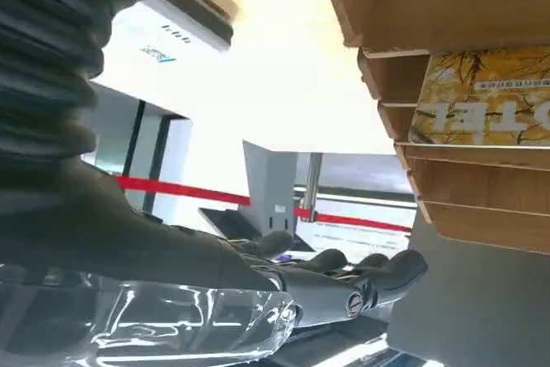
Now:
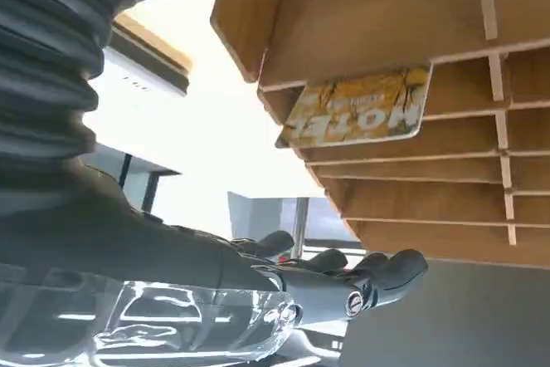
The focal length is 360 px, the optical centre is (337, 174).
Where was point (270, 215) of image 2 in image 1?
[286, 163]
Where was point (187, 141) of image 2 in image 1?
[218, 94]
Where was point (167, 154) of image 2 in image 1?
[193, 105]
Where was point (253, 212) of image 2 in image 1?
[269, 161]
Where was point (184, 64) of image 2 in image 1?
[228, 10]
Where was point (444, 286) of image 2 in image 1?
[501, 265]
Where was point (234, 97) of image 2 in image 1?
[279, 50]
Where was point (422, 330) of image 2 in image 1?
[477, 310]
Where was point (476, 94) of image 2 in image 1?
out of view
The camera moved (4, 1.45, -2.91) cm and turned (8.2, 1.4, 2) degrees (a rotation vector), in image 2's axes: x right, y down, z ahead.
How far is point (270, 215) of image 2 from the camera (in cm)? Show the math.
Match in image 1: (286, 163)
Lens distortion: small
With the camera's turn undone = (286, 163) rotated by (-8.2, -1.4, -2) degrees = (277, 217)
Disparity in x = 277 - 270 = 7 px, too small to triangulate
Depth by eye ≈ 168.0 cm
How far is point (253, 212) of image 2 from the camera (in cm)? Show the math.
Match in image 1: (269, 161)
Lens distortion: small
With the camera's turn undone = (269, 161) rotated by (-8.2, -1.4, -2) degrees = (260, 215)
Disparity in x = 260 - 253 = 7 px, too small to triangulate
Depth by eye ≈ 160.0 cm
